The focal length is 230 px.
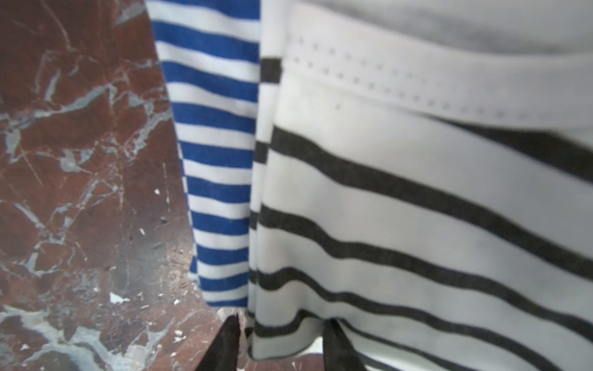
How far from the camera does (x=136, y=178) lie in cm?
8.9

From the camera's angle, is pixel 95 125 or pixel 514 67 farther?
pixel 95 125

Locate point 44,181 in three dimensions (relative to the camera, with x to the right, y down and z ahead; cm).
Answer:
(-10.5, -0.2, 8.8)

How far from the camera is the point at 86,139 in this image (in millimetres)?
85

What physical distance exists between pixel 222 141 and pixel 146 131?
4.3 centimetres

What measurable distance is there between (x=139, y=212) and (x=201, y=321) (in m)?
0.055

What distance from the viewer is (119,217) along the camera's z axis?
0.093 metres

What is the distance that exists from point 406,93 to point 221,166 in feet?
0.160

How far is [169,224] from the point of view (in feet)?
0.308

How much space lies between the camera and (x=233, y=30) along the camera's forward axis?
2.37 inches

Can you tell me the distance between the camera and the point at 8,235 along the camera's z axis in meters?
0.093

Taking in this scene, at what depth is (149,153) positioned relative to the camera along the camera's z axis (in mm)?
87

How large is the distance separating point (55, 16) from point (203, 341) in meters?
0.135

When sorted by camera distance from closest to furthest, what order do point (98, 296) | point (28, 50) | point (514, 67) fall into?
point (514, 67)
point (28, 50)
point (98, 296)

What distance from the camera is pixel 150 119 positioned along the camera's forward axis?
3.34 inches

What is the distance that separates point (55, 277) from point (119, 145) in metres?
0.070

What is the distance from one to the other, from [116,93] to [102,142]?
0.063ft

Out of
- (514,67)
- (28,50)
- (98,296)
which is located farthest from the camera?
(98,296)

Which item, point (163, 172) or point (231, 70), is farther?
point (163, 172)

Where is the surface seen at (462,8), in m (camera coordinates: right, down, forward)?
(0.035, -0.035, 0.053)

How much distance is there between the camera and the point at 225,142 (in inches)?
2.55

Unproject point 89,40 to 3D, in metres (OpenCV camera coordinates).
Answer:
(-0.074, -0.048, 0.078)

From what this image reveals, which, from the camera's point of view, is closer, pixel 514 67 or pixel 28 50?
pixel 514 67
